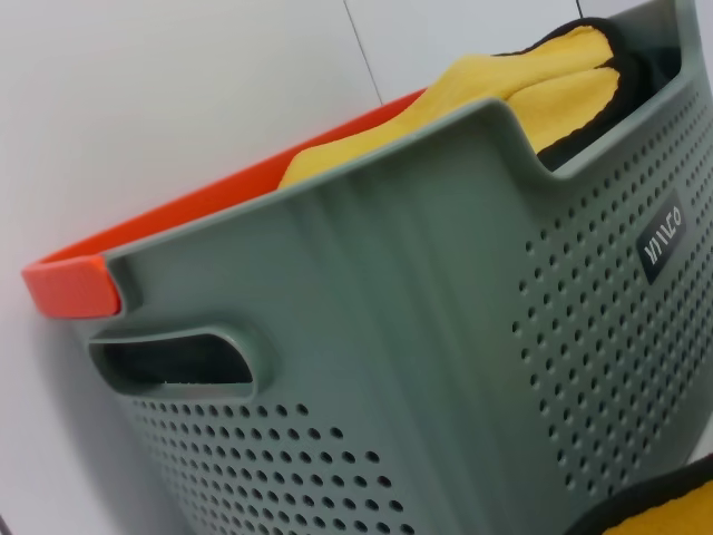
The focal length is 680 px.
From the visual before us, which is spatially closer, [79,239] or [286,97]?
[79,239]

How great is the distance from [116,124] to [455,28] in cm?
36.9

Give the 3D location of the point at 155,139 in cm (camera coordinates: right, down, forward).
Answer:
(-12.3, -8.3, 43.2)

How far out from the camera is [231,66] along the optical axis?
1.563 feet

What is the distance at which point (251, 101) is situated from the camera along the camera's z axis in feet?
1.591

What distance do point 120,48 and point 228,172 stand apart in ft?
0.331

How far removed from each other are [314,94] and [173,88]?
122 mm

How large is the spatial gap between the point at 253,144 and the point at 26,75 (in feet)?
0.503

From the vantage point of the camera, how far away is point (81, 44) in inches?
15.91

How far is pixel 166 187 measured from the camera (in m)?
0.433

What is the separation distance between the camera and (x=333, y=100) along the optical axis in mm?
539

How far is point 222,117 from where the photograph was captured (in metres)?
0.468

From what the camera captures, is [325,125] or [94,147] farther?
[325,125]

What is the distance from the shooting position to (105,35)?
415 millimetres

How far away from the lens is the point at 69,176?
0.390 meters

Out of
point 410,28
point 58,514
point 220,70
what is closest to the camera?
point 58,514

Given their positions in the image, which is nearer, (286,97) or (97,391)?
(97,391)

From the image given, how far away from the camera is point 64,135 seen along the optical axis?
39.0cm

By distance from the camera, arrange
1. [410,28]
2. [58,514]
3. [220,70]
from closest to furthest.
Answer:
1. [58,514]
2. [220,70]
3. [410,28]

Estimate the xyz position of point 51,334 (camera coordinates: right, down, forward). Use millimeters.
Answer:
(-162, 35, 372)

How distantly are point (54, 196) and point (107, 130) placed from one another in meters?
0.055

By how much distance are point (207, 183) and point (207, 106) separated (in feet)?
0.175

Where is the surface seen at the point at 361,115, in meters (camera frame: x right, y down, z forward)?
(0.010, -0.125, 0.547)
